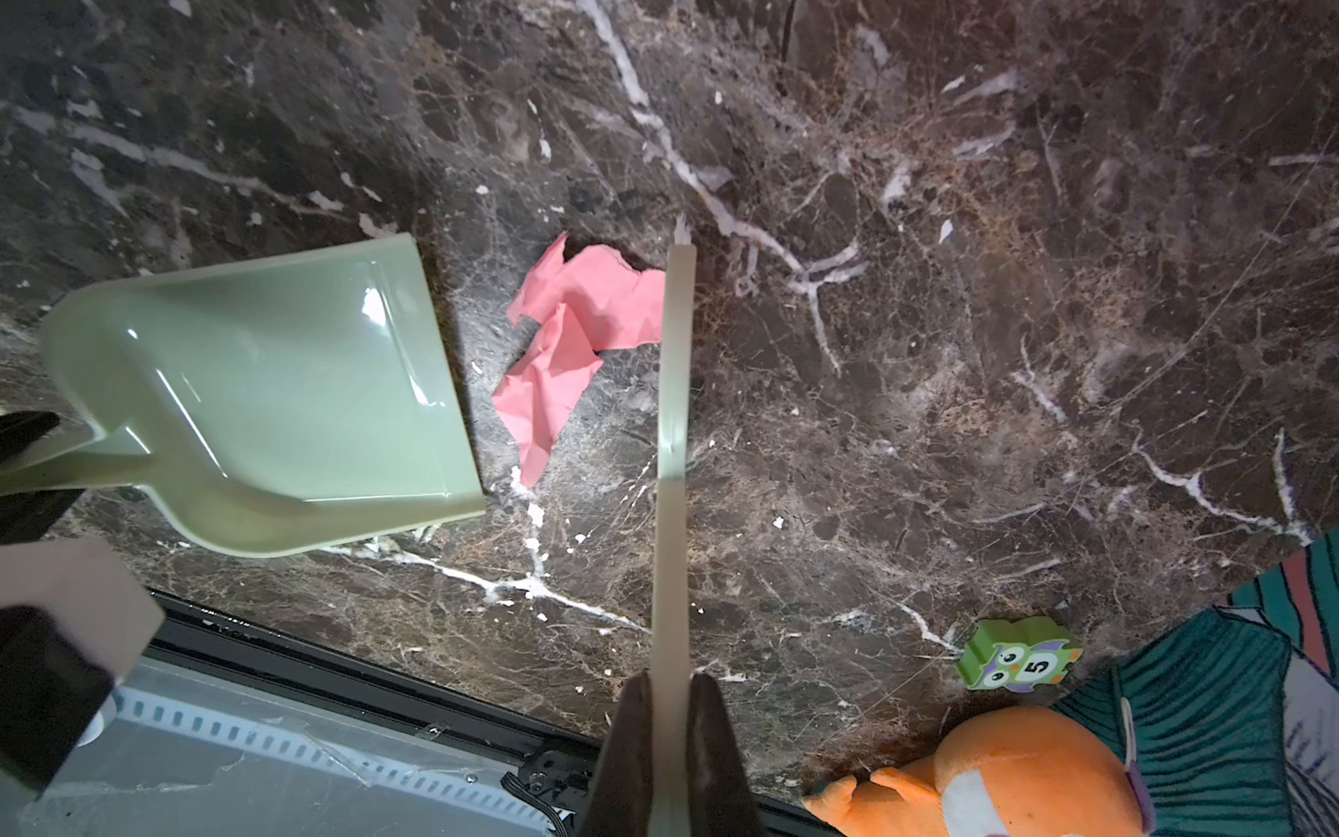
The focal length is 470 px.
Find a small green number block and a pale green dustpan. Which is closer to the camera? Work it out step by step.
Small green number block: at (1017, 655), depth ≈ 31.8 cm
Pale green dustpan: at (289, 391), depth ≈ 21.0 cm
Comparison: 21.0 < 31.8
Closer to the camera: pale green dustpan
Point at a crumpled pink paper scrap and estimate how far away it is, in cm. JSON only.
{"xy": [572, 340], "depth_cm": 20.6}
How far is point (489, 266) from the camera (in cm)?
19.7
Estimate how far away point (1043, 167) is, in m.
0.192
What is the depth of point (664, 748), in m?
0.079
